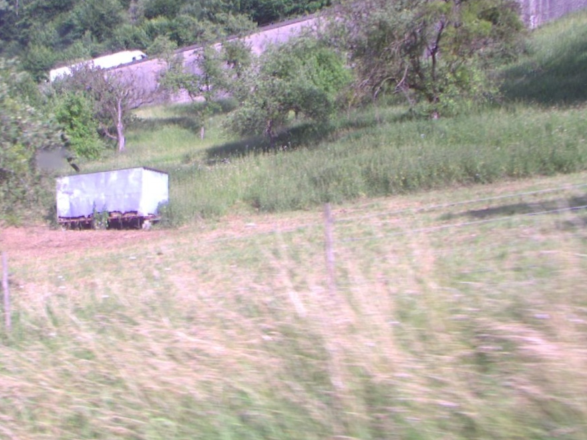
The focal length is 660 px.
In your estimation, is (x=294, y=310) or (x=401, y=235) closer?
(x=294, y=310)

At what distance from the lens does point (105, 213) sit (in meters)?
28.1

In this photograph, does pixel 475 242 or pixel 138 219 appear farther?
pixel 138 219

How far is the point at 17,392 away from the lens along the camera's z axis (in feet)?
15.2

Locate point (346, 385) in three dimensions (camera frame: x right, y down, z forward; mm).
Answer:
(324, 976, 4018)

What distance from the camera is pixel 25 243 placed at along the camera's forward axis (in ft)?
86.4

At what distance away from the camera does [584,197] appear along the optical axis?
16342 millimetres

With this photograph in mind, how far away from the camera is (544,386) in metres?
3.88

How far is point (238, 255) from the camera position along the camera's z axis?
55.9ft

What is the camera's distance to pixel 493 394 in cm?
353

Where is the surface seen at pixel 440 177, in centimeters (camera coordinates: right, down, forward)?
(528, -145, 2518)

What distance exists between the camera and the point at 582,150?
23.8 meters

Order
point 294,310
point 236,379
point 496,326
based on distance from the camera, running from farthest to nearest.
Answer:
point 294,310 > point 496,326 > point 236,379

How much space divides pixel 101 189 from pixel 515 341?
2625cm

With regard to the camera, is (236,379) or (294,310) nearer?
(236,379)

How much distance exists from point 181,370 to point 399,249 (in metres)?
9.71

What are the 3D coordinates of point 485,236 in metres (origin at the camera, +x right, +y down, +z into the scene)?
(3.59, 0.32, 13.05)

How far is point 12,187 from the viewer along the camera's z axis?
468 inches

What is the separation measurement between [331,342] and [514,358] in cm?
120

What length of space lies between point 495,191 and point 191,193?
14.6m

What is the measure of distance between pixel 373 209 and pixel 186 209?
913 centimetres

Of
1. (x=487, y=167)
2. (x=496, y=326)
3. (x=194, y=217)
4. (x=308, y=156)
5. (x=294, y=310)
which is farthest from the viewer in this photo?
(x=308, y=156)

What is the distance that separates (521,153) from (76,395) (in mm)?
22690
